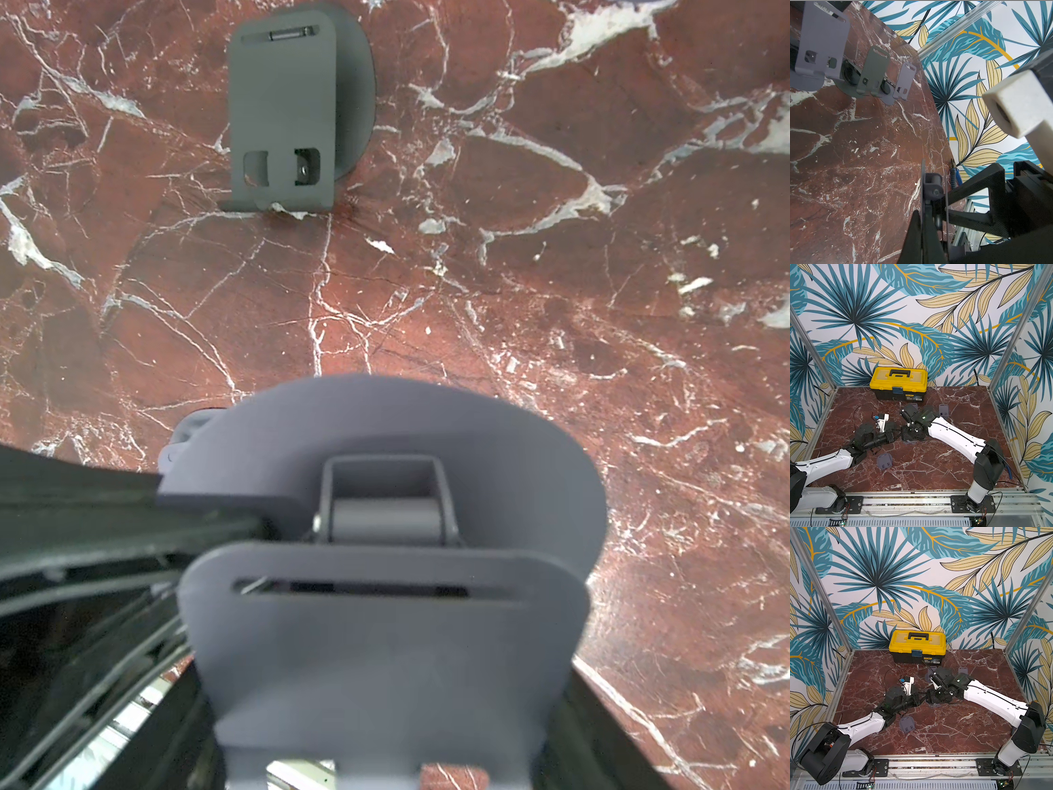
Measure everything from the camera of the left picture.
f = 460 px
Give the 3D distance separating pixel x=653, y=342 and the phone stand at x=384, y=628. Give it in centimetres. Straight line: 19.3 centimetres.
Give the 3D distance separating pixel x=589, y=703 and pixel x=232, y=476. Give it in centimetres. Straight line: 6.8 centimetres.
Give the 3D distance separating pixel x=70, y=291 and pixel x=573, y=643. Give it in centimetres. Straight line: 33.9 centimetres.
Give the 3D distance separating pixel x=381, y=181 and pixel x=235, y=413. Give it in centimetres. Straight line: 19.2 centimetres.
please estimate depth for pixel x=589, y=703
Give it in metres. It's 0.077 metres away.
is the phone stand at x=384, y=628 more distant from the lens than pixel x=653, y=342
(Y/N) N
